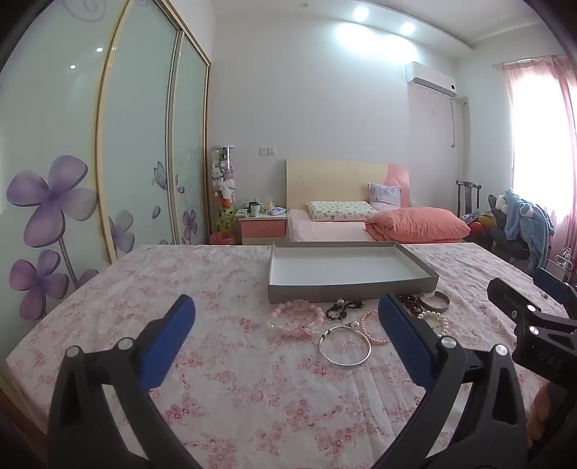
Operator: Is the shallow grey tray at (345, 292) or is the sliding wardrobe at (136, 144) the farther one from the camera?
Robot: The sliding wardrobe.
Operator: Which sits in front relative to the camera, the spot at pixel (301, 56) or the spot at pixel (334, 398)?
Robot: The spot at pixel (334, 398).
Operator: More than 100 cm between the camera and the spot at pixel (334, 106)?
Robot: Yes.
Operator: How much farther off is the spot at pixel (175, 199) than the spot at pixel (222, 300)? (Unit: centimetres)
Robot: 116.3 cm.
Operator: What's the range from the camera to the spot at pixel (113, 282)? (Unit: centimetres)
Robot: 36.5 cm.
Operator: Depth of the spot at pixel (238, 155) from the viewer? (Unit: centimetres)
Robot: 224.1 cm.
Operator: What distance separates the shallow grey tray at (345, 292) from the spot at pixel (334, 106)? (Unit: centimetres)
Robot: 238.7 cm.
